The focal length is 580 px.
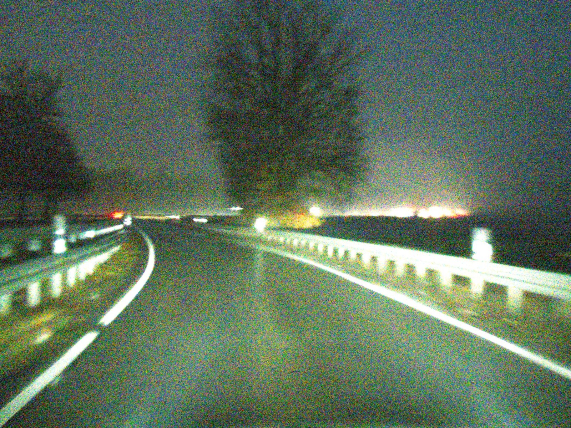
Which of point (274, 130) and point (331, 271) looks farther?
point (274, 130)

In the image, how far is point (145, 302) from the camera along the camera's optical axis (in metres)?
10.2

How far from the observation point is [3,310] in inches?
342

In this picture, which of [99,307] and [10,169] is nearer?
[99,307]

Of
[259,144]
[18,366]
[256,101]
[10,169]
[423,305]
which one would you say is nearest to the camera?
[18,366]

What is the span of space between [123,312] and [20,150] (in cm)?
2812

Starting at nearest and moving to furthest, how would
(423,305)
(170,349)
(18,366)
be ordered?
(18,366) < (170,349) < (423,305)

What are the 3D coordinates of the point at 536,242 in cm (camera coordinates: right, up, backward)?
(573, -62, -1298)

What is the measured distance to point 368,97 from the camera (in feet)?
108

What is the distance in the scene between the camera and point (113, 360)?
6258mm

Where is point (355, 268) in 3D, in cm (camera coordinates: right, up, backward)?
(197, -147, -1617)

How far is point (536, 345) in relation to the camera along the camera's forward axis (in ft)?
21.5

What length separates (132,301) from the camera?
34.2ft

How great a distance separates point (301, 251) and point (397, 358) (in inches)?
649

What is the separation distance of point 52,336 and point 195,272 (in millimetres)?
8083

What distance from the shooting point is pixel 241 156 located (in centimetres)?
4459

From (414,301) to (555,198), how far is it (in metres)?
5.02

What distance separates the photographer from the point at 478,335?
24.0 ft

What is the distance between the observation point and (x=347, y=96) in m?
34.0

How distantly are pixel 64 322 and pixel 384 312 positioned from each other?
4.73 m

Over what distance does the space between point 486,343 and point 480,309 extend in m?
2.09

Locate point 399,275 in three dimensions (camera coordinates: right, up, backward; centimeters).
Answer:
(278, -142, -1401)

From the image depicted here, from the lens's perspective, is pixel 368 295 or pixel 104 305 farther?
pixel 368 295
